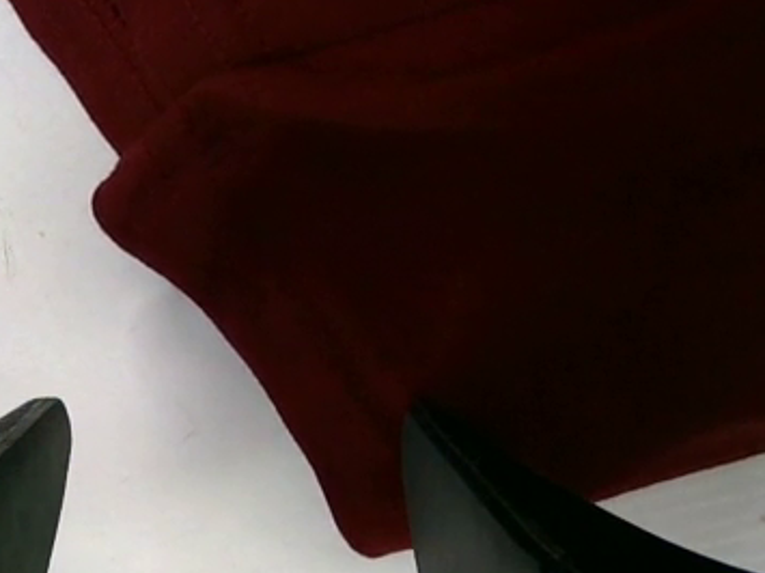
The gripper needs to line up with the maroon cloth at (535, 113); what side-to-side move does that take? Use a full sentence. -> The sideways correction needed to align the end effector with the maroon cloth at (535, 113) is 43 mm to the right.
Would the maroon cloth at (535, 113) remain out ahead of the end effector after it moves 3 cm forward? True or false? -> false
